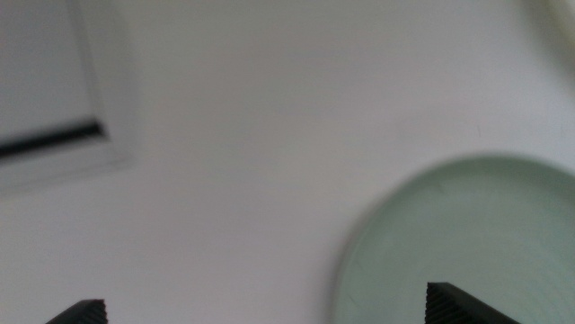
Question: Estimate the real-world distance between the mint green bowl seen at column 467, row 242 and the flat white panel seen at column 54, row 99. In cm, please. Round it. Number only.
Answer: 26

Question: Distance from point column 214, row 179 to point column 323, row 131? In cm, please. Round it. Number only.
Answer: 7

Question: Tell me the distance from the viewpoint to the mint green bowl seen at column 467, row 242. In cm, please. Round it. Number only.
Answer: 23

